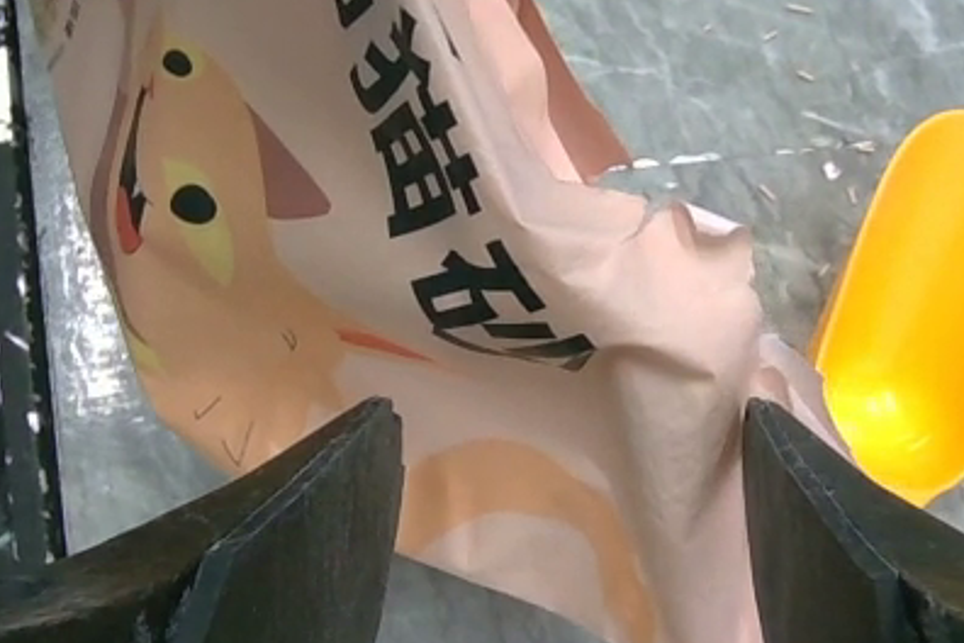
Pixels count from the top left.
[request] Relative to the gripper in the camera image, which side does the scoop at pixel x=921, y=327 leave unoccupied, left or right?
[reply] left
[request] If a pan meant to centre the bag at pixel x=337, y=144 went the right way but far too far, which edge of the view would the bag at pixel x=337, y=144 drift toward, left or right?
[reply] right
